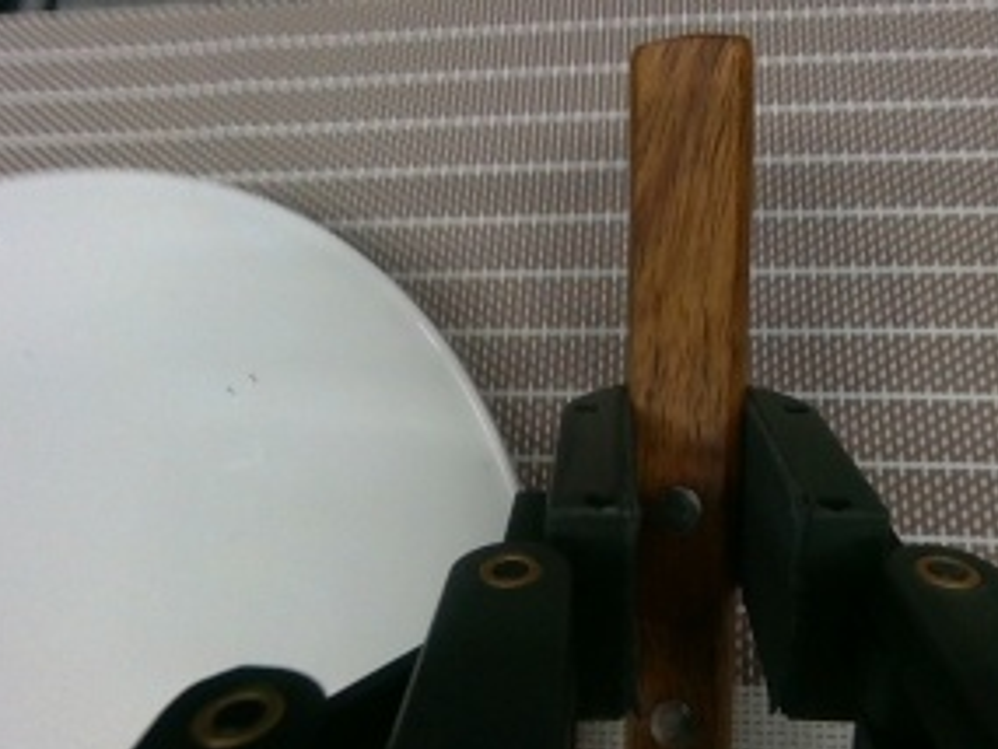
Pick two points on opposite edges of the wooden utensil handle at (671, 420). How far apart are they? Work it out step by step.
Physical span ≈ 1.2 cm
Edges: (634, 420), (739, 422)
Span in pixels = √((739 − 634)² + (422 − 420)²) = 105 px
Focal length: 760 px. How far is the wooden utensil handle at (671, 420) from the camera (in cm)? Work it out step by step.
Depth = focal length × physical span / span in pixels = 760 × 1.2 / 105 = 8.7 cm
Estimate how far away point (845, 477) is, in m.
0.076
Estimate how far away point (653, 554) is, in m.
0.089
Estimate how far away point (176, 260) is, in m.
0.147
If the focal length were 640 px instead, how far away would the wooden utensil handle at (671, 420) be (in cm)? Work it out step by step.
Depth = focal length × physical span / span in pixels = 640 × 1.2 / 105 = 7.3 cm
